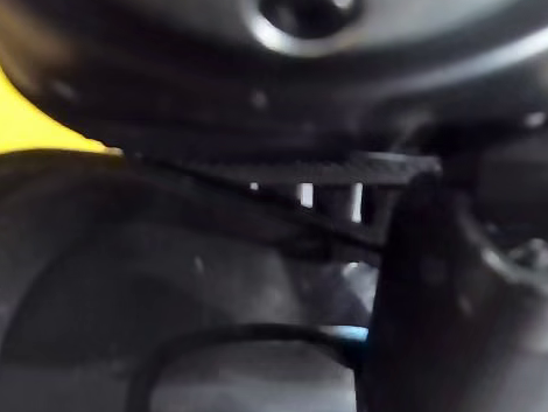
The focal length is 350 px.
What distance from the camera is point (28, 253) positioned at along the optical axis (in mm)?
84

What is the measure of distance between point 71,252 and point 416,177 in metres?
0.08

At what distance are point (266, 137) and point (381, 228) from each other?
0.04 metres

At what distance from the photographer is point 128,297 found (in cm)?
8.4

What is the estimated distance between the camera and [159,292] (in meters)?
0.09

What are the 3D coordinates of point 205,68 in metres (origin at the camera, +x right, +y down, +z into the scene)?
(-0.009, -0.018, 0.050)

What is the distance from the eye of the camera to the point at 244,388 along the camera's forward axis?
81 millimetres

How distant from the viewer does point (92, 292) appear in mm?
84

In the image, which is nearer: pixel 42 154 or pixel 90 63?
pixel 90 63

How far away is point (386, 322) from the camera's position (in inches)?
2.35

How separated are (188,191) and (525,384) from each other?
0.248 feet

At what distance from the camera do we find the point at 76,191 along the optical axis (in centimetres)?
8.6

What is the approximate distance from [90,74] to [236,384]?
69 millimetres

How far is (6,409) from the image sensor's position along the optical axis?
0.08 metres

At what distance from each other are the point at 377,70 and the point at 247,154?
0.98 inches

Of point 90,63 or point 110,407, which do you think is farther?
point 110,407

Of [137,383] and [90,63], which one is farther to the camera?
[137,383]

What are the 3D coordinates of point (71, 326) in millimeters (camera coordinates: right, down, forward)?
(-46, 28, 82)

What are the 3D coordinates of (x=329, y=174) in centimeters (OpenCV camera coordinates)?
(1.1, -0.6, 6.9)

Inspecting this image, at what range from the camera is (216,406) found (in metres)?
0.08

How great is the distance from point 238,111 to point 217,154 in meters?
0.01
